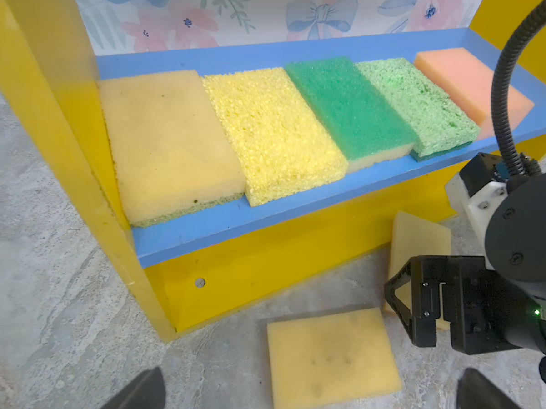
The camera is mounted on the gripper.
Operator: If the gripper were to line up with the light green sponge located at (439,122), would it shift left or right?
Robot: That's right.
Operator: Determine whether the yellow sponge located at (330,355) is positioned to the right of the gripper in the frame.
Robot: yes
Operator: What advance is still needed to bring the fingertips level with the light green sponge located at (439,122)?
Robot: Still 207 mm.
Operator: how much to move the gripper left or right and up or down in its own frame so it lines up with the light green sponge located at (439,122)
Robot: Move 117 mm to the right and 33 mm up.
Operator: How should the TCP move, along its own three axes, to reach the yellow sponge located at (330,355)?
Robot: The fingertips will meet the yellow sponge located at (330,355) after a gripper-frame move of 22 mm to the right, 147 mm down and 132 mm forward.
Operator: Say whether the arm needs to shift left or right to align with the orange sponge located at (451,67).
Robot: My answer: right.
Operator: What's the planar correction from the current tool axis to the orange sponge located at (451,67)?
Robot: To center the orange sponge located at (451,67) on the tool axis, the gripper moves 147 mm to the right and 70 mm up.
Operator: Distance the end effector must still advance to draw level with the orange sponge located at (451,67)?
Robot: Around 271 mm to go.
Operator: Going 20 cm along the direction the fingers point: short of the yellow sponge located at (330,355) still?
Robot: no
